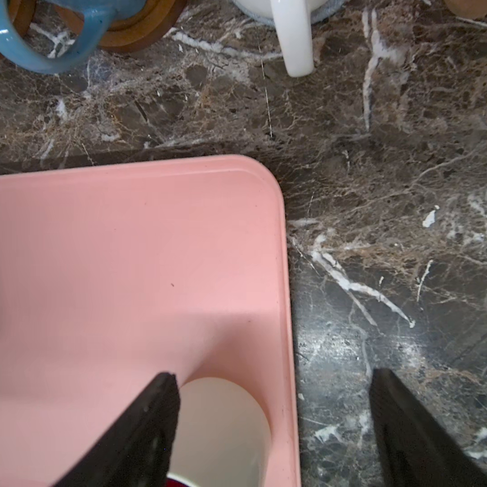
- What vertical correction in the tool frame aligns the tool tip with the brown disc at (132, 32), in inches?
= up: 3.9
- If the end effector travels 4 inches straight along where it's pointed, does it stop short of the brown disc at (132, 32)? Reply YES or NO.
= YES
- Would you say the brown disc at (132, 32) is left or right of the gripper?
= left
